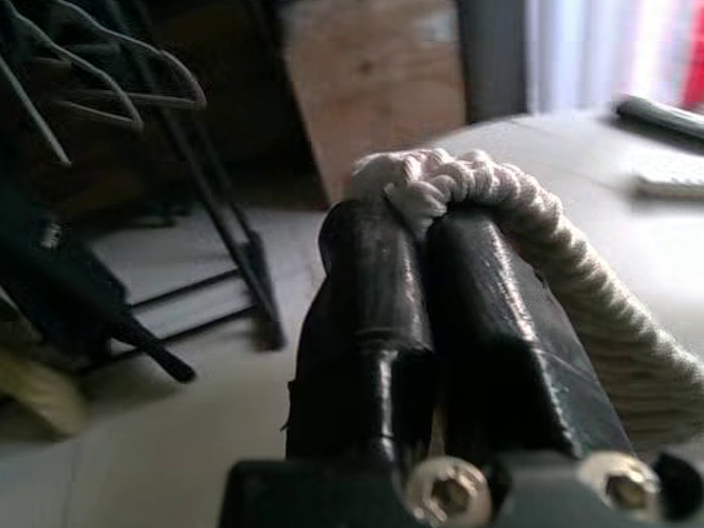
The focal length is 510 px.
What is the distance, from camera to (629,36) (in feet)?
2.923

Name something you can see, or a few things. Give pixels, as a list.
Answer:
- thick cream braided rope [575,312]

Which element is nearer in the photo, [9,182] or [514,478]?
[514,478]

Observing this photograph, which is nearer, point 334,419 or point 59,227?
point 334,419

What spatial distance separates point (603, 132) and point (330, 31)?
693 millimetres

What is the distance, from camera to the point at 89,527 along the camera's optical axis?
33.08 inches

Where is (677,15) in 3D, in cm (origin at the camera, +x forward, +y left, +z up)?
(85.8, -55.8, 42.6)

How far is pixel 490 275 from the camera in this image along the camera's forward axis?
69mm

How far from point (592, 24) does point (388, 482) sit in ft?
3.541

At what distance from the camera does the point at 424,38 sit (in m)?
1.065

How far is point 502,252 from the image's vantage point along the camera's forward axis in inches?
2.78

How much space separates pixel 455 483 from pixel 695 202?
434 millimetres

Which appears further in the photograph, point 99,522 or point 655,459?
point 99,522

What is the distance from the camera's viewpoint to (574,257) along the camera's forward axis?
9.3 centimetres

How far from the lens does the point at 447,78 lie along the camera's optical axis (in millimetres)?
1131

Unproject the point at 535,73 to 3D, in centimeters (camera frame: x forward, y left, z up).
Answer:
(108.0, -39.6, 41.2)

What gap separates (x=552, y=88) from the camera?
1.061 meters

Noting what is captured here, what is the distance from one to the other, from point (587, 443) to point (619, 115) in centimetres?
55.7
